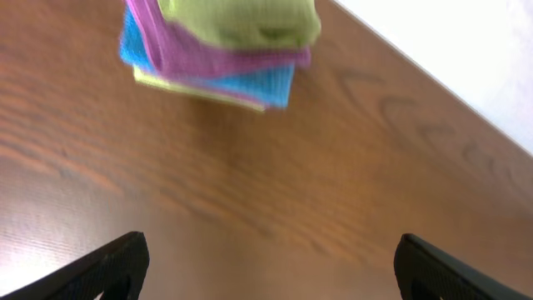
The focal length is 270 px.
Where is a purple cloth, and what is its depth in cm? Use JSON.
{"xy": [181, 57], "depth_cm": 20.3}
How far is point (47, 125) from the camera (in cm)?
24.6
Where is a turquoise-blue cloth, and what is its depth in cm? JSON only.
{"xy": [263, 86], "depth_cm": 26.4}
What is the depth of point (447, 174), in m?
0.500
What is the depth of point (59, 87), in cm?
25.0
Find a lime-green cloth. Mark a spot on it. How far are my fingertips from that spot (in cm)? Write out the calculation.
Where the fingertips would meet: pixel (266, 246), depth ≈ 9.5 cm
Lime-green cloth: pixel (234, 24), depth ≈ 20.1 cm
Forward = object depth - fingertip depth = 20.1 - 9.5 = 10.6 cm
Right of the fingertips ≈ -2.5 cm
Down from the fingertips ≈ -12.7 cm
Distance = √(forward² + right² + down²) = √(10.6² + (-2.5)² + (-12.7)²) = 16.7 cm
